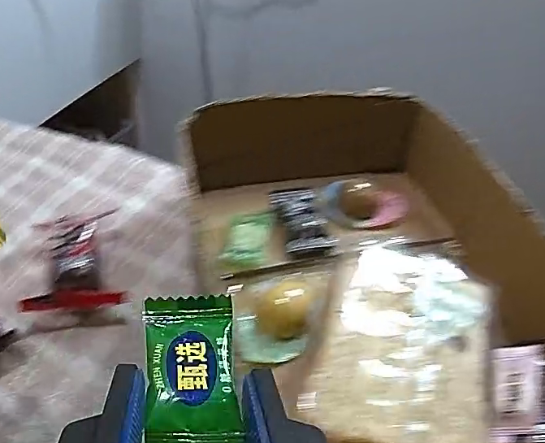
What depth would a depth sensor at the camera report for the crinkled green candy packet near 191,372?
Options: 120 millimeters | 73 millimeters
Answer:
120 millimeters
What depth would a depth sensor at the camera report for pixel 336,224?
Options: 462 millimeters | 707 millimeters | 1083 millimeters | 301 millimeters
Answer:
301 millimeters
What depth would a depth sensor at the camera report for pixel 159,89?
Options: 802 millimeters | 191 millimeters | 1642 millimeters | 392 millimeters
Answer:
802 millimeters
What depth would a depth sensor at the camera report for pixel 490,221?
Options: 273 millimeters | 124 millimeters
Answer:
273 millimeters
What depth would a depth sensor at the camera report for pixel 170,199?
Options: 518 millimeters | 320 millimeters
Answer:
320 millimeters
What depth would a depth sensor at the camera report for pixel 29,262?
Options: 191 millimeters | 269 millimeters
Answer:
269 millimeters
